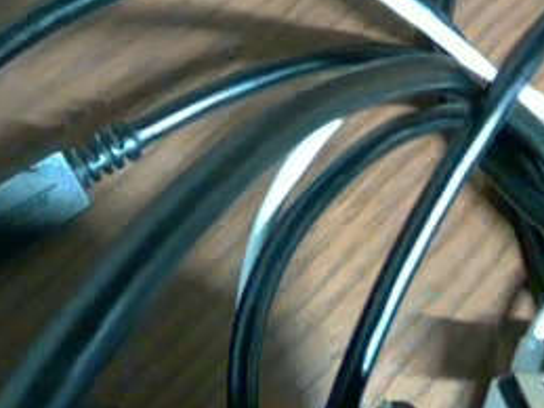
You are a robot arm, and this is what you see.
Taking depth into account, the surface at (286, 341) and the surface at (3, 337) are 4.5 cm apart.
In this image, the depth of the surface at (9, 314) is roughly 9.9 cm.
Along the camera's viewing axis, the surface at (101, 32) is 11.3 cm out.
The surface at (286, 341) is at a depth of 11.4 cm.
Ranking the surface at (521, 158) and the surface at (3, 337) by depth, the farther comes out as the surface at (521, 158).
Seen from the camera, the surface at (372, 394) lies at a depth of 11.7 cm.
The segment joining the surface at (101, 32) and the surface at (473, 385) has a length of 9.0 cm.
